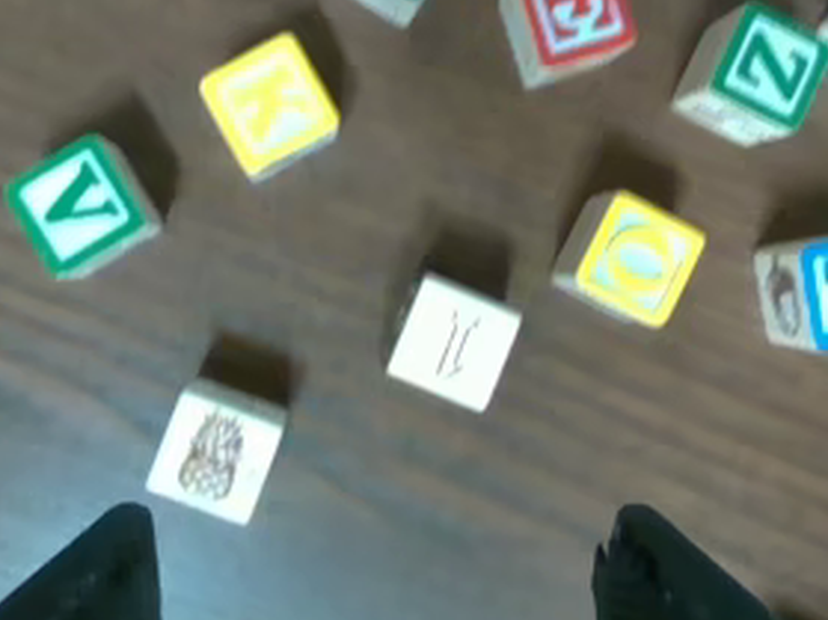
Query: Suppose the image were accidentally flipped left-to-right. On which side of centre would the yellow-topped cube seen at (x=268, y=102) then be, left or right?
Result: right
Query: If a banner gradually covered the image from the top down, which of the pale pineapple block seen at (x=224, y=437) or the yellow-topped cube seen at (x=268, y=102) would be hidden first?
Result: the yellow-topped cube
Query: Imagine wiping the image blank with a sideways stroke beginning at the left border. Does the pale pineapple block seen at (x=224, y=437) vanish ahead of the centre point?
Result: yes
